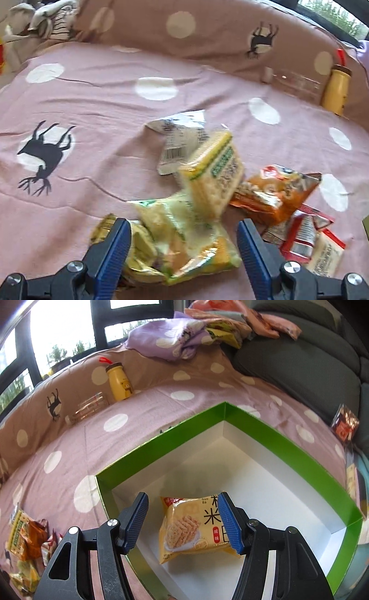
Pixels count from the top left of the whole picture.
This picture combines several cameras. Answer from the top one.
what is distance of the bedspread seen at (76,118) to the camera
A rough figure will do. -> 26 centimetres
Work out which of the spot at pixel (183,244) and the spot at pixel (139,4) is closer to the camera. -> the spot at pixel (183,244)
The bedspread seen at (76,118) to the spot at pixel (116,171), how far? A rough figure will do. -> 10 centimetres
From where the camera sits, does the spot at pixel (308,53) lie nearer than the spot at pixel (323,10)? -> yes
From the spot at pixel (308,53), how far is the spot at pixel (139,4)? A rough figure will do. -> 45 centimetres
What's the depth to the spot at pixel (116,171)? A rough figure will do. -> 22 centimetres
How far away does the spot at pixel (262,1) sit from the point where this was shot? A rough figure will do. -> 48 centimetres
Estimate, in the real 3D scene, the distance from the spot at pixel (322,242) to the spot at pixel (262,1). A rough figure will do. -> 59 centimetres
